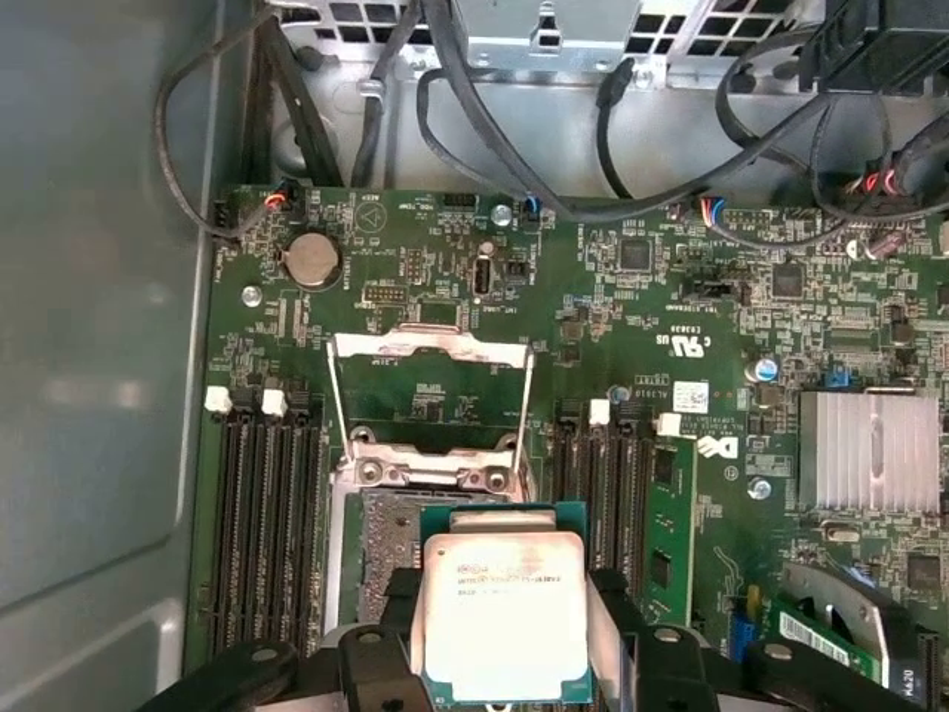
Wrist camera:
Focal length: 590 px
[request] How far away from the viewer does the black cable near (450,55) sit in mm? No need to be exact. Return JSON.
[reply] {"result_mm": 161}
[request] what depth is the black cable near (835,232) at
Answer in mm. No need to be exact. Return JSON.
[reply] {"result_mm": 218}
